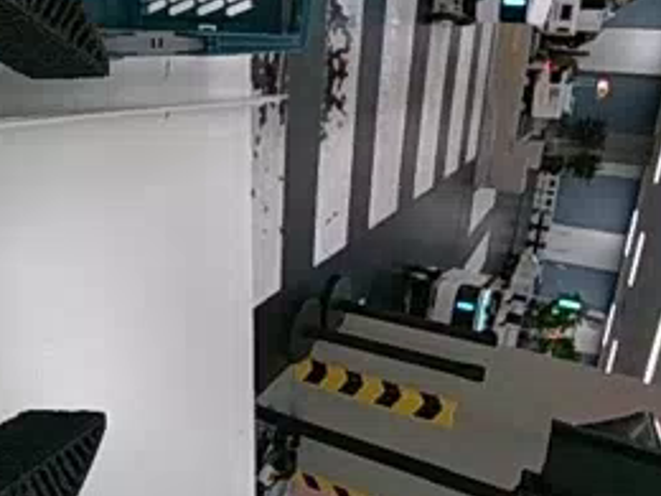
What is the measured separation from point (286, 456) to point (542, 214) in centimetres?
1341.9

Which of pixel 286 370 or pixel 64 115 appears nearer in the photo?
pixel 64 115

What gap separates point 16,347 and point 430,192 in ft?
14.68

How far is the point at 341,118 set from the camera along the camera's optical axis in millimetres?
2719

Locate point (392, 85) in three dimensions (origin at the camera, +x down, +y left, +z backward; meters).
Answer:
(-0.973, -0.369, -3.292)

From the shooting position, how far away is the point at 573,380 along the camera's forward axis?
9.199 ft

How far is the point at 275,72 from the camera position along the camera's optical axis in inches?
81.76

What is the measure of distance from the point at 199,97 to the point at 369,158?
8.831 ft

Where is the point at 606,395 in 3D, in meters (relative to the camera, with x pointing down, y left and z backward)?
(0.715, -1.333, -2.690)

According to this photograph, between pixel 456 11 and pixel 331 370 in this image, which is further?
pixel 456 11

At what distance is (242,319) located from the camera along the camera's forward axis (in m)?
0.70

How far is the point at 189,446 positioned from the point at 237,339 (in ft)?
0.45

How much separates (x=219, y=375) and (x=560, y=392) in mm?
2429

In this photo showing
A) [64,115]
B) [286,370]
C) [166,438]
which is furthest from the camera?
[286,370]

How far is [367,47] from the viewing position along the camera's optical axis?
9.296ft

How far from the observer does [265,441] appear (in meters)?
2.56

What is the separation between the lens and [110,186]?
18.14 inches

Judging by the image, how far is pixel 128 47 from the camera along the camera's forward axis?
0.816 feet

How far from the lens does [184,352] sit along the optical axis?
0.60 metres

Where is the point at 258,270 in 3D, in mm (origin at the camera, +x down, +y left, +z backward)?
(93, 298, -2253)

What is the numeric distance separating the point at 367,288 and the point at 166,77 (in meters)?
3.17

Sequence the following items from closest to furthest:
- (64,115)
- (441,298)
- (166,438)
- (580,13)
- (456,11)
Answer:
(64,115), (166,438), (456,11), (441,298), (580,13)
